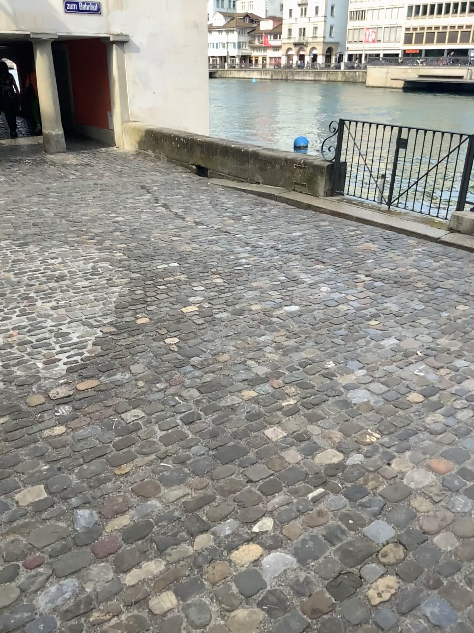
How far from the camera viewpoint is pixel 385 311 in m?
3.84

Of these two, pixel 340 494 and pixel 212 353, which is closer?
pixel 340 494

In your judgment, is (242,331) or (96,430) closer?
(96,430)

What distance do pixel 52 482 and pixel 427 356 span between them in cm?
223

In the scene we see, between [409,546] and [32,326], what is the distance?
2641 millimetres

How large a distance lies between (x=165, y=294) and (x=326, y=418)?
188cm

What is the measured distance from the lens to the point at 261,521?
1960mm

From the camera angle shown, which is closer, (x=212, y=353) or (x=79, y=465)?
(x=79, y=465)

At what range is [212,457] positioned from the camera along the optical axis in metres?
2.30

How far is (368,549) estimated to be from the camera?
6.02 ft

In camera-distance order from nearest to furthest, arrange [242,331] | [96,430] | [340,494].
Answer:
[340,494]
[96,430]
[242,331]

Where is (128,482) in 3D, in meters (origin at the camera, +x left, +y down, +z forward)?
(0.44, 0.71, 2.14)

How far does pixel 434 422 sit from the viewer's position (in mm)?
2549

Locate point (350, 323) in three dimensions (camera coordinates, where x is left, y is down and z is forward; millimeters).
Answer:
(-794, 99, 3627)

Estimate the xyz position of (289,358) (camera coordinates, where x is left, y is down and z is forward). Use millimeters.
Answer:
(-317, 294, 3145)

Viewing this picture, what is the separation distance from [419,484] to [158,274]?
2879mm

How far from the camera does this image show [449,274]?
15.4 feet

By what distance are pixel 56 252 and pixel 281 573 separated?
153 inches

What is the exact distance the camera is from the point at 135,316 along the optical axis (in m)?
3.64

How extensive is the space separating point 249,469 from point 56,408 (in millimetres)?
1045

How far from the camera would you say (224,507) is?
6.65 feet

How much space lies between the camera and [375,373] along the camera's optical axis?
2.99 m

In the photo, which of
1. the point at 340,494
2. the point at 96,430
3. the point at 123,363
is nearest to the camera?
the point at 340,494
